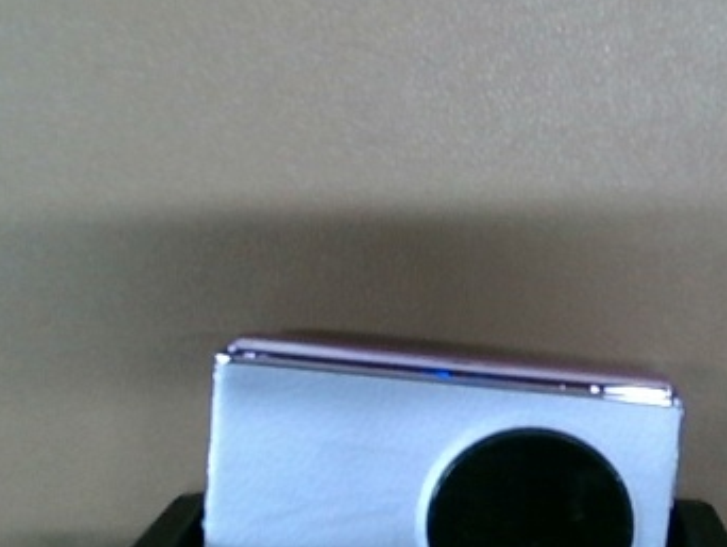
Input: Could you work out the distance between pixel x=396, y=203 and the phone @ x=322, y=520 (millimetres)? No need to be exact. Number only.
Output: 52
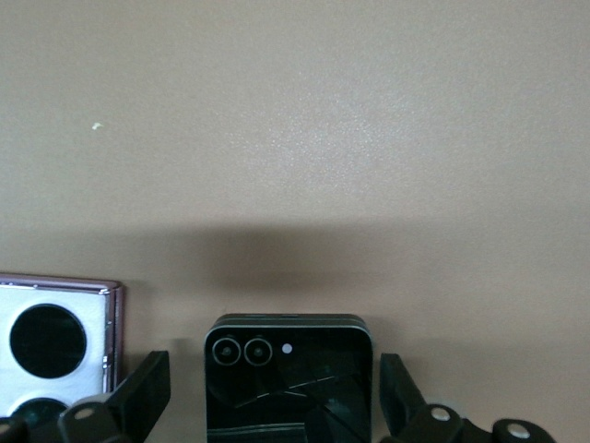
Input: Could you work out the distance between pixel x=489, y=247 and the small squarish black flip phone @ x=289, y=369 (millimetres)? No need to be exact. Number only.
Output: 103
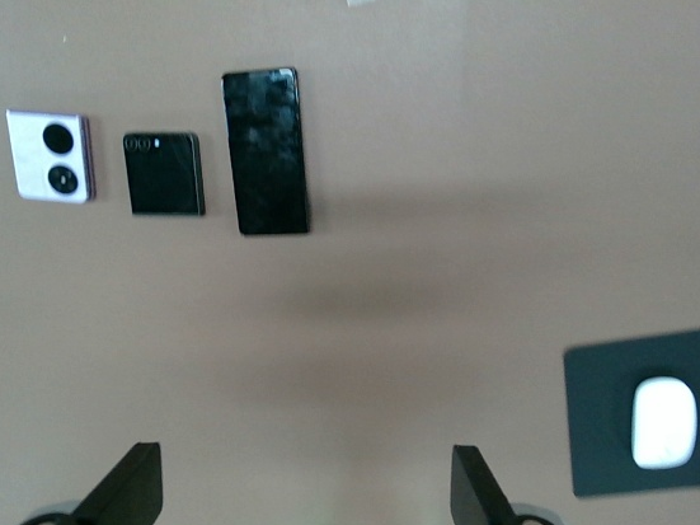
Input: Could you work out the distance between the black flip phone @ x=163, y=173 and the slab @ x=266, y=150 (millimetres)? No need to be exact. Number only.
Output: 106
